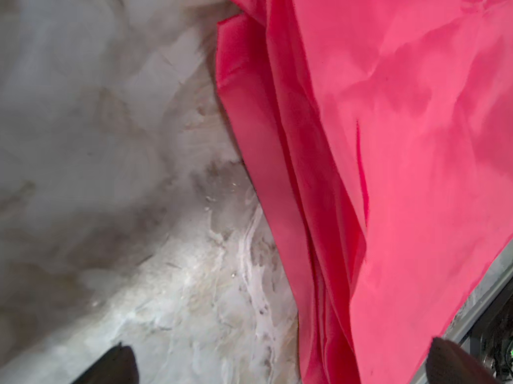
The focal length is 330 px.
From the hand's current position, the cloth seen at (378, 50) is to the right.
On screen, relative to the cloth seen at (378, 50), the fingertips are lower.
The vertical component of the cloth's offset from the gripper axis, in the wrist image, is 2.7 inches up.
